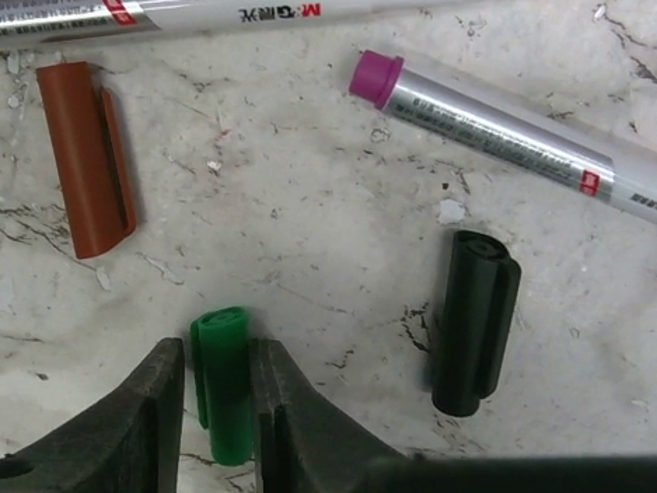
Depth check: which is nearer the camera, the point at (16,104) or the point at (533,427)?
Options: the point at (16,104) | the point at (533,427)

the point at (16,104)

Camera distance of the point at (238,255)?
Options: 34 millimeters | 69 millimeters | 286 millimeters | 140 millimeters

140 millimeters

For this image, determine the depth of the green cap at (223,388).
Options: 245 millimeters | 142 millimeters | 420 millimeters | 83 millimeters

142 millimeters

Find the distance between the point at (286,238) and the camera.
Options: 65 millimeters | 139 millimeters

139 millimeters

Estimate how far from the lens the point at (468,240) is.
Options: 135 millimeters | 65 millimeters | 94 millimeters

135 millimeters

